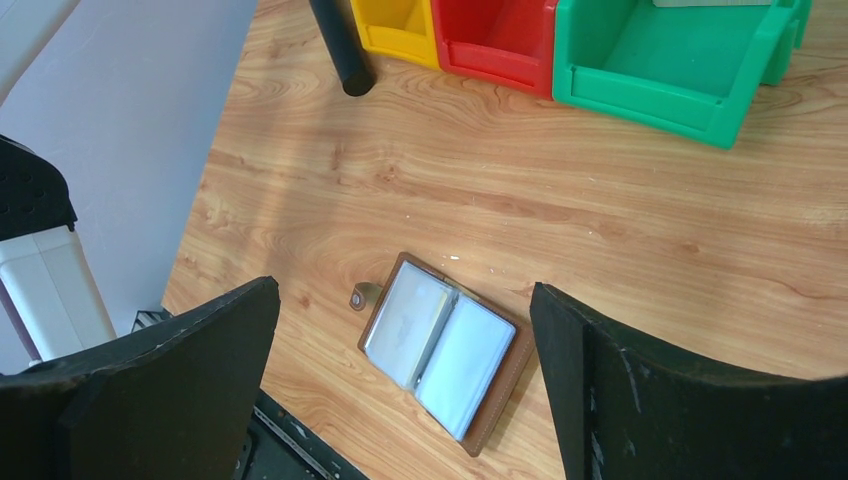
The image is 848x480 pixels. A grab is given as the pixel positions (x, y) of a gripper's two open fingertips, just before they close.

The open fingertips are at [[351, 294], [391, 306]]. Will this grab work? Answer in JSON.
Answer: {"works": true}

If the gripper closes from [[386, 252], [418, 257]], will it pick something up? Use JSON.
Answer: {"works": false, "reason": "misses"}

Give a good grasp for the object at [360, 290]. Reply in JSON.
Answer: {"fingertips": [[357, 323], [383, 275]]}

